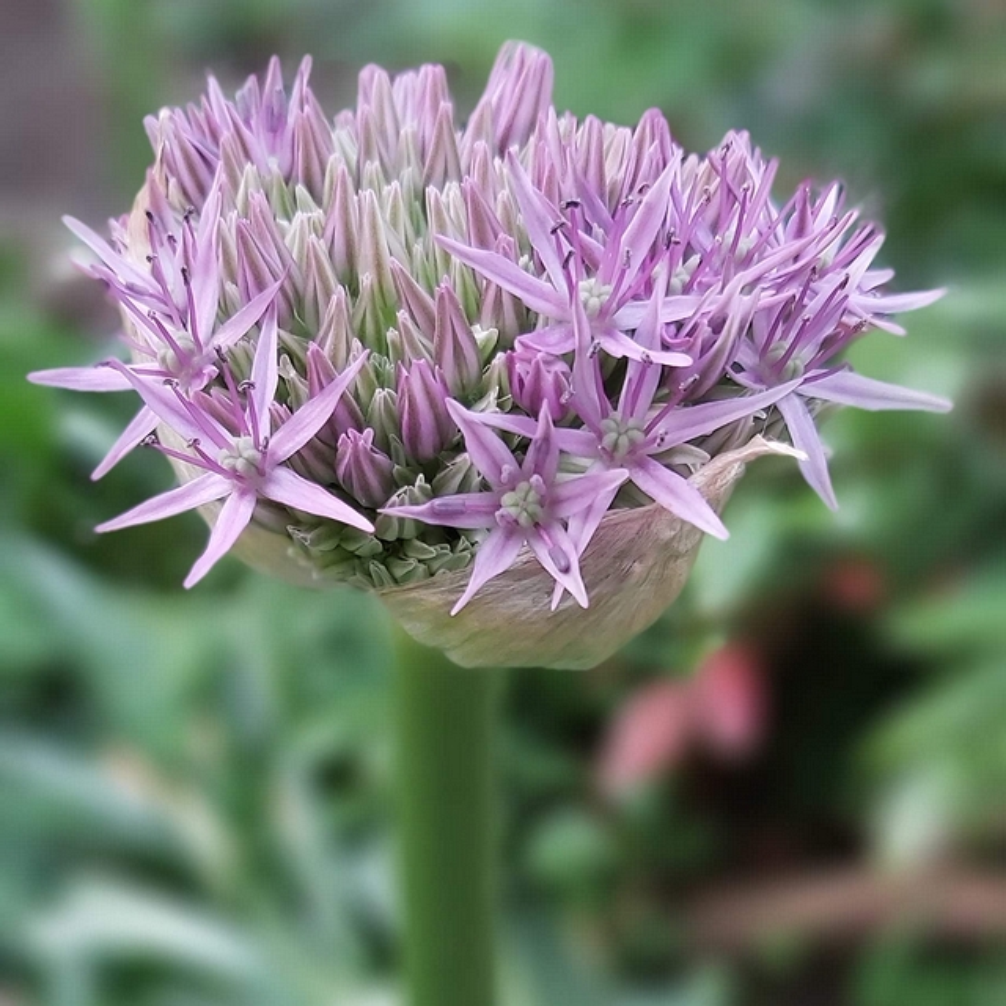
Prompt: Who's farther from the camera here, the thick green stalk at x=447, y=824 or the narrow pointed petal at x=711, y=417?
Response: The thick green stalk.

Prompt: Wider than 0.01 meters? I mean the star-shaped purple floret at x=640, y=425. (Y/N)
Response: Y.

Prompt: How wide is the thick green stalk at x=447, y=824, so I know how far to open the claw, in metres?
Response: 0.01 meters.

